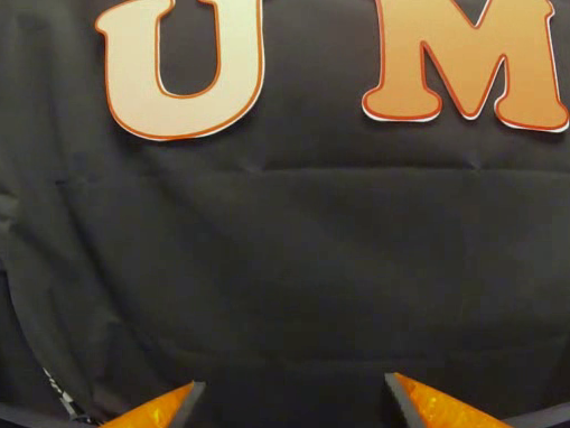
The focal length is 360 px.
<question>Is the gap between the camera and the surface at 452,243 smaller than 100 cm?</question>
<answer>Yep</answer>
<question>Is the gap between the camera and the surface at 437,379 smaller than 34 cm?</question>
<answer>Nope</answer>
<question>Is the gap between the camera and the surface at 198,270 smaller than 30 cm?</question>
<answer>Nope</answer>
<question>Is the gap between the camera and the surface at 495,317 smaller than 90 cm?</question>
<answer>Yep</answer>
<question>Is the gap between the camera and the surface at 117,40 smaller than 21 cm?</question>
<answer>Nope</answer>
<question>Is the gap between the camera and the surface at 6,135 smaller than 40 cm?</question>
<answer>Nope</answer>
